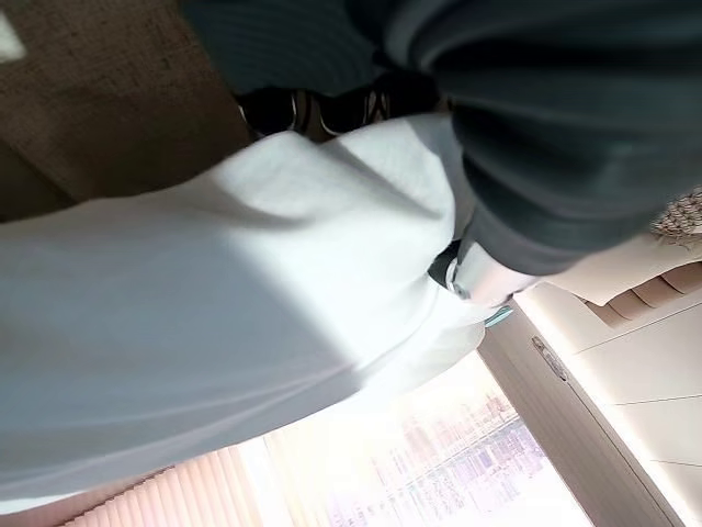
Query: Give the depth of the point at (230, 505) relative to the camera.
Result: About 162 centimeters from the camera.
